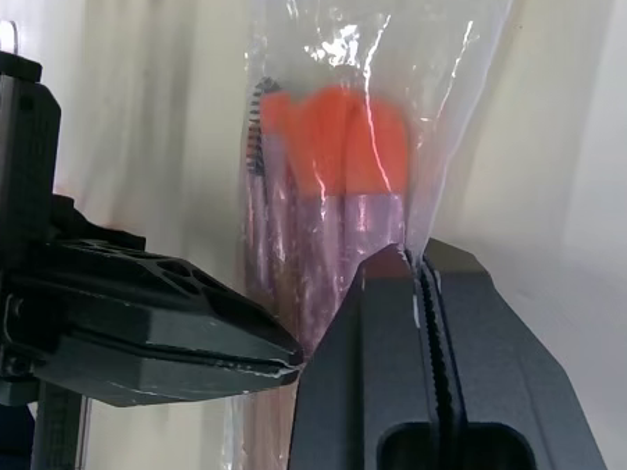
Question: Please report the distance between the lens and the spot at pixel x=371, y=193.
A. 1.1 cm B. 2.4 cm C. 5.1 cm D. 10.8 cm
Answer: D.

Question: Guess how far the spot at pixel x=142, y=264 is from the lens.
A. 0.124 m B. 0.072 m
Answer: A.

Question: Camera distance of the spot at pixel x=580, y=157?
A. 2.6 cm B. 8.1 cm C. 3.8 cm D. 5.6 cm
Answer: B.

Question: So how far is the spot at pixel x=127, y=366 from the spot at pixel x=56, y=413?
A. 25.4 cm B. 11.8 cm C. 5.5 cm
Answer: C.

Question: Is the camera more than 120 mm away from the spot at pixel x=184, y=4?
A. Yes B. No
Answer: A.

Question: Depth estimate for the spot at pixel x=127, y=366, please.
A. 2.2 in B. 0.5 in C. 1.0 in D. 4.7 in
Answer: D.

